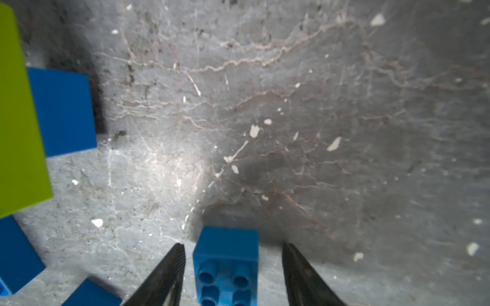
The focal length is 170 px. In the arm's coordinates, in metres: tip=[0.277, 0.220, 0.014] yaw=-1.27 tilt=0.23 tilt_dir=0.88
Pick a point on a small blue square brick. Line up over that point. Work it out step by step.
Small blue square brick: pixel (225, 264)
Going straight down, the gripper lands at: (237, 251)
Error right in the picture ≈ -0.004 m
Error up in the picture ≈ 0.003 m
Picture right, in the arm's axes = (cos(yaw), sin(yaw)) = (cos(-1.27), sin(-1.27)) = (0.296, -0.955)
Picture up, in the arm's axes = (-sin(yaw), cos(yaw)) = (0.955, 0.296)
Move = error right * picture right + error up * picture up = -0.004 * (0.296, -0.955) + 0.003 * (0.955, 0.296) = (0.002, 0.005) m
Target = tip + move = (0.277, 0.220) + (0.002, 0.005) = (0.279, 0.225) m
Distance to move = sqrt(0.002^2 + 0.005^2) = 0.005 m
Lined up already (within 0.02 m)? 0.005 < 0.02, so yes
